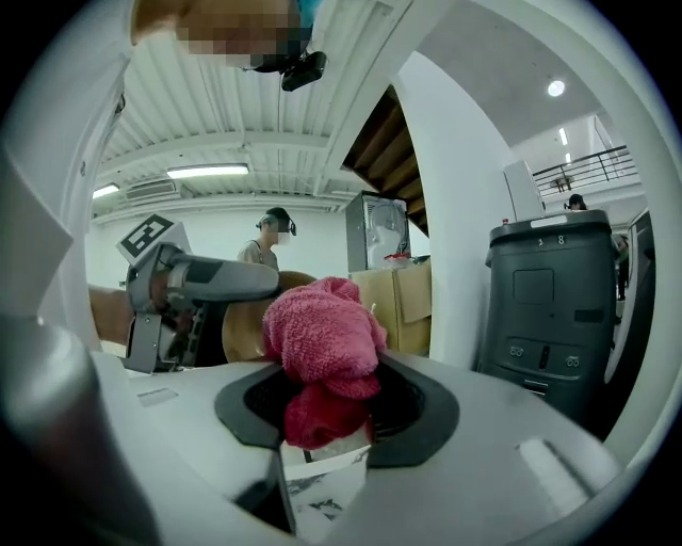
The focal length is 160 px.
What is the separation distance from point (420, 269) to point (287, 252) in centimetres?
298.0

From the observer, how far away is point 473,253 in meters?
0.743

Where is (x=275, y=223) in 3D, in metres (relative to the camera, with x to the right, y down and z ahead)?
(-0.438, -0.312, 1.036)

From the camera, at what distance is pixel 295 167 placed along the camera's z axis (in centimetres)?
239.7

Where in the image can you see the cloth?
(320, 352)

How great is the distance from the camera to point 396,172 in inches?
76.51

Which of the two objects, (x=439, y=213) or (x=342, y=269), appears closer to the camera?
(x=439, y=213)

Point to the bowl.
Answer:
[247, 322]

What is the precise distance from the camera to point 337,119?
4.330ft

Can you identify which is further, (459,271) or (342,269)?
(342,269)

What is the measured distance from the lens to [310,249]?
11.269 feet

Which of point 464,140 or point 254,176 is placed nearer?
point 464,140

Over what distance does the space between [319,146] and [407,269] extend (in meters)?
1.966

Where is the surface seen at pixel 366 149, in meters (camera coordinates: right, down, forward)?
(0.334, -1.515, 1.764)

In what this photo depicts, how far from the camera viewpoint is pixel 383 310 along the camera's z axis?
33.03 inches

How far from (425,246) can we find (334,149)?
2.178 meters

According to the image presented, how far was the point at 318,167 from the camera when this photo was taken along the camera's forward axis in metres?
2.424

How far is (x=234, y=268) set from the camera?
119 mm

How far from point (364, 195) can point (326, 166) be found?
0.951 m
